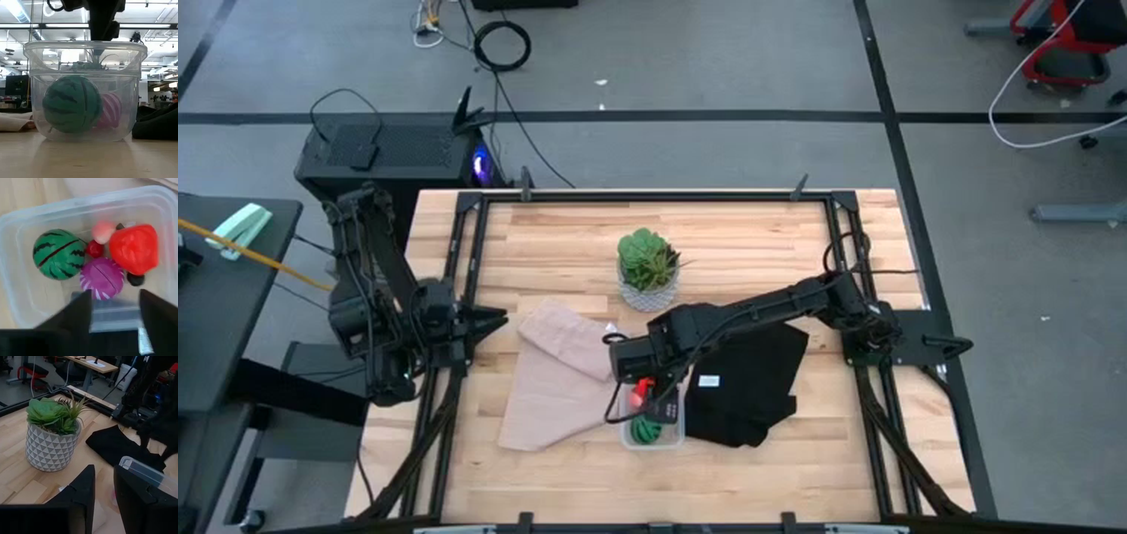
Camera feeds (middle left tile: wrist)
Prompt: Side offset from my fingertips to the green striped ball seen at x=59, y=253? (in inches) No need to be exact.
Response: Left: 2 in

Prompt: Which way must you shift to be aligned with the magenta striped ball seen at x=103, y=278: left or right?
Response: Left

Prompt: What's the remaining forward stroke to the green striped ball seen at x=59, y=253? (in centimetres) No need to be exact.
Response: 6 cm

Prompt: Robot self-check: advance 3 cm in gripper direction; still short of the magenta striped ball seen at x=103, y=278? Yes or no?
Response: Yes

